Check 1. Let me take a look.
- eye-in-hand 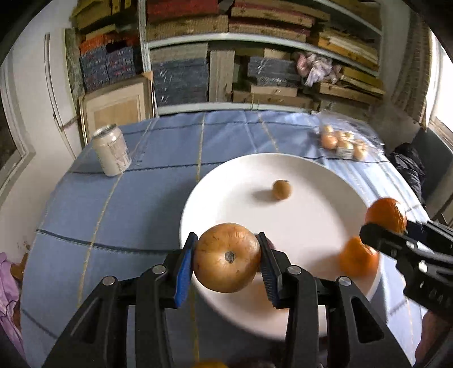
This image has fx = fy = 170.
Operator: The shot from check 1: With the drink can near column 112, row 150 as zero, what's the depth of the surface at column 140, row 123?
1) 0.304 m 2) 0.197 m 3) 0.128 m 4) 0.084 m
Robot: 2)
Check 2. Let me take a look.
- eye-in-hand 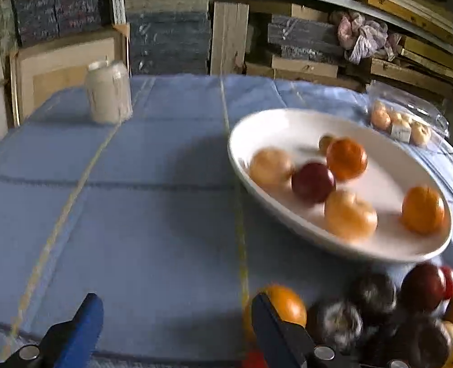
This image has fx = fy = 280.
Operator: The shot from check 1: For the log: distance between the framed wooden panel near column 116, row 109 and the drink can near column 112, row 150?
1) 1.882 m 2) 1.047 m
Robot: 2)
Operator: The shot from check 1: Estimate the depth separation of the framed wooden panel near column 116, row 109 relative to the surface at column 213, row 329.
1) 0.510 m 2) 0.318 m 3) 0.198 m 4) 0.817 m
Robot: 4)
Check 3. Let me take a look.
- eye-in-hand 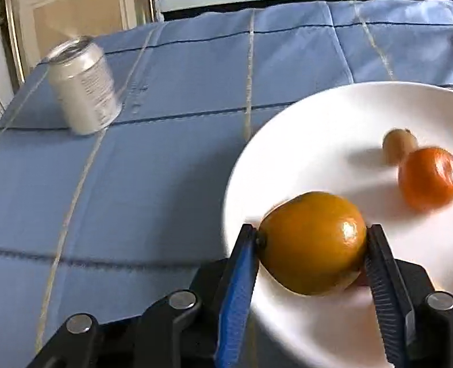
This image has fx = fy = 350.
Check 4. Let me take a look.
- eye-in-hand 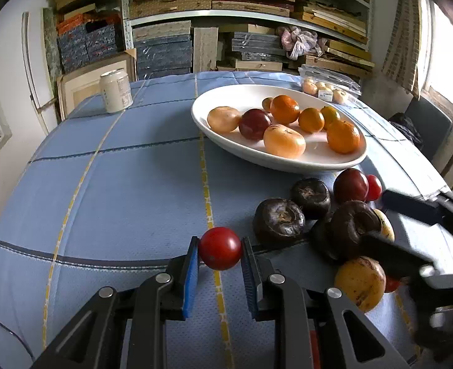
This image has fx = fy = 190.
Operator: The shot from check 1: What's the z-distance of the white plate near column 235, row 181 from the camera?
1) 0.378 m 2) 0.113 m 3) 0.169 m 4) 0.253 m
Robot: 4)
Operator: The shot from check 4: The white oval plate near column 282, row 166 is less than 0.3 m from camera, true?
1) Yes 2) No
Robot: 1)
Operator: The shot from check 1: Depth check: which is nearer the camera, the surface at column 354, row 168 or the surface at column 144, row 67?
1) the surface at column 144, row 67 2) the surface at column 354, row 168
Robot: 2)
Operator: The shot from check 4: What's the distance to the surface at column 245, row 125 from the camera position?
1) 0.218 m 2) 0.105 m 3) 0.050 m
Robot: 1)
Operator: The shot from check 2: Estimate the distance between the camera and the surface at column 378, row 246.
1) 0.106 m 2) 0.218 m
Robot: 2)
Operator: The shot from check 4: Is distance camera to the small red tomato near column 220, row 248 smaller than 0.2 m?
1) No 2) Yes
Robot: 2)
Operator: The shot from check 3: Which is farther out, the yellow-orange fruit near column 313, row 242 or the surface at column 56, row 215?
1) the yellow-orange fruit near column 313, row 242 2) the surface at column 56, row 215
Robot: 2)
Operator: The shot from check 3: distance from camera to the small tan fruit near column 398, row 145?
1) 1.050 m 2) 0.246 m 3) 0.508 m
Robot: 2)
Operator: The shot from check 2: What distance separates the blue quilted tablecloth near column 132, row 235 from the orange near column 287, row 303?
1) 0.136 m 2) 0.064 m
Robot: 1)
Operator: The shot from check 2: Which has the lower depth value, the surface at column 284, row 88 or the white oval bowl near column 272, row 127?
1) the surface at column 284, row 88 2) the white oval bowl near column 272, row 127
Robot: 2)
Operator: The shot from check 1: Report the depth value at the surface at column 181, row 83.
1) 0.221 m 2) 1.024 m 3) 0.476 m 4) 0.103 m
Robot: 2)
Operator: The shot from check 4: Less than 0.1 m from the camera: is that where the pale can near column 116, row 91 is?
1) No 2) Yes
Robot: 1)
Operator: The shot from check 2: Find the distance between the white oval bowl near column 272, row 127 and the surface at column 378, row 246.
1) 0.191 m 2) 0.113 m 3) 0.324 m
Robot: 1)
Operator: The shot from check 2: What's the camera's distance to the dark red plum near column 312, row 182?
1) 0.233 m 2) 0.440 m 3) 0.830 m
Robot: 1)
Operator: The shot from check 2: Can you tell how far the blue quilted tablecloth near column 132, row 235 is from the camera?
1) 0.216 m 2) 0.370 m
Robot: 1)
